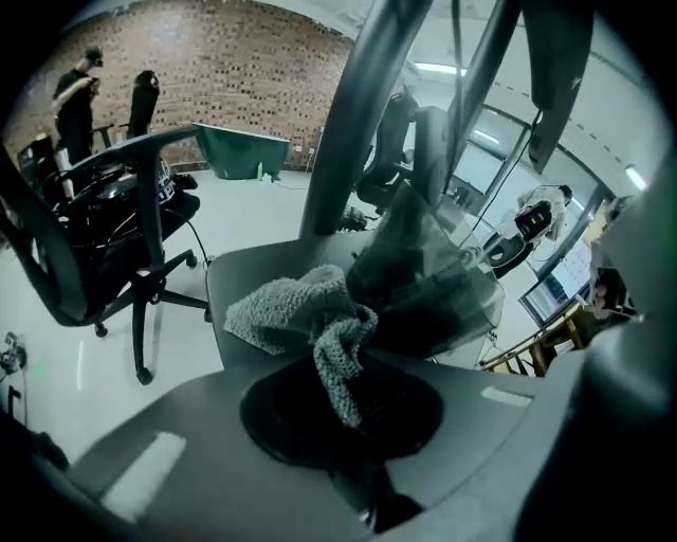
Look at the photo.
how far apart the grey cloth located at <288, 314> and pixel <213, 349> 76.8 centimetres
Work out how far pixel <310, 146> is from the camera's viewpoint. 231.9 centimetres
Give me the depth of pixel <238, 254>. 14.0 centimetres
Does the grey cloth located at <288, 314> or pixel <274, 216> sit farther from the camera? pixel <274, 216>
